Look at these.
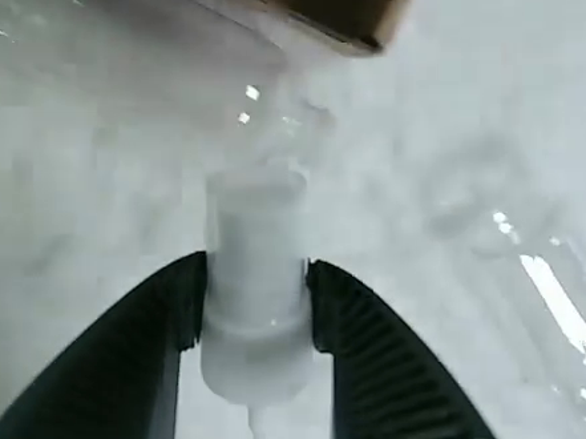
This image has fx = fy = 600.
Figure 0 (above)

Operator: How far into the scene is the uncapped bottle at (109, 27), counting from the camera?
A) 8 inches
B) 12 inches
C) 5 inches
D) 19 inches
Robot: A
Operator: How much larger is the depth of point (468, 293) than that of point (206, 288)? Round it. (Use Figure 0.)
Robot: 4 inches
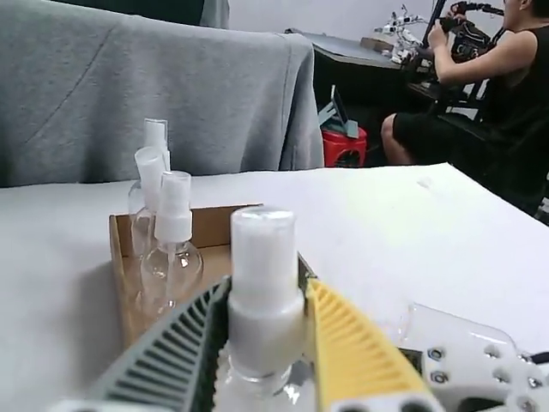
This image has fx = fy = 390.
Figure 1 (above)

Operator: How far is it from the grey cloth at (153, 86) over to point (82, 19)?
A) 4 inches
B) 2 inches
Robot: A
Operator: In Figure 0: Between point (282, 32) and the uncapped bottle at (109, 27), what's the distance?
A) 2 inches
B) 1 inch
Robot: A
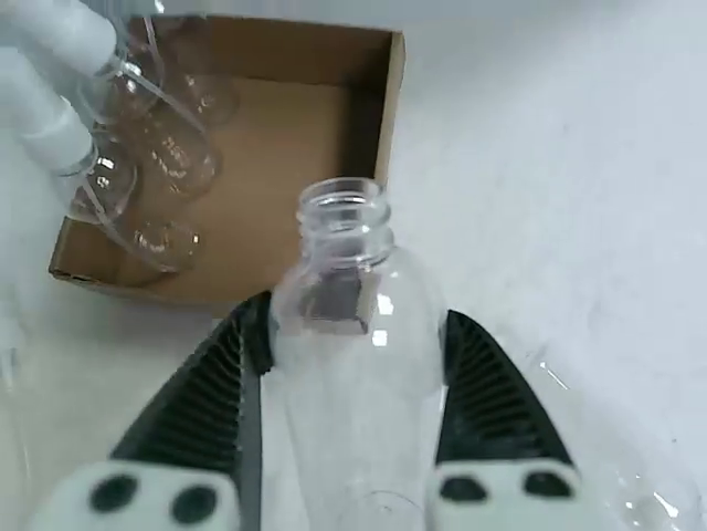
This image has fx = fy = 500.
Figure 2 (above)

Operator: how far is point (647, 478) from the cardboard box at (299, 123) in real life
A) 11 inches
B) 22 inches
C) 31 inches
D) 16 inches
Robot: A
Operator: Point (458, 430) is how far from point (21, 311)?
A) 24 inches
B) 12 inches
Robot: B
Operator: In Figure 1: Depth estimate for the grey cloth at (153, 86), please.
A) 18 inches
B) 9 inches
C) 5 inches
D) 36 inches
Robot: A
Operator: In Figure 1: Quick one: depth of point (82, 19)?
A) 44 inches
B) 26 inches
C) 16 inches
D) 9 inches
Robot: C
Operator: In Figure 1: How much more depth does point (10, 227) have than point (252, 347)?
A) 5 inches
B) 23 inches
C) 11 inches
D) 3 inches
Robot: C
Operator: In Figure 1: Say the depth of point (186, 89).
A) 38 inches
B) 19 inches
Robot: B
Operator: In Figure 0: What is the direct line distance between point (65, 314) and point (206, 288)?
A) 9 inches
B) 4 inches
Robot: B
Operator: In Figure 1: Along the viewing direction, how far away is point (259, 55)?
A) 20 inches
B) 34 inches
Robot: A
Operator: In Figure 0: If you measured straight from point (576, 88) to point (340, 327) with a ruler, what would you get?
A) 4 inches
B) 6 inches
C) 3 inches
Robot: B
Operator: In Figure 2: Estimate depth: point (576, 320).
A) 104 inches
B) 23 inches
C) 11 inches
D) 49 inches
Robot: C
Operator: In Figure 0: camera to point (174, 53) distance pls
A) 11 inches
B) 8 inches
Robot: B
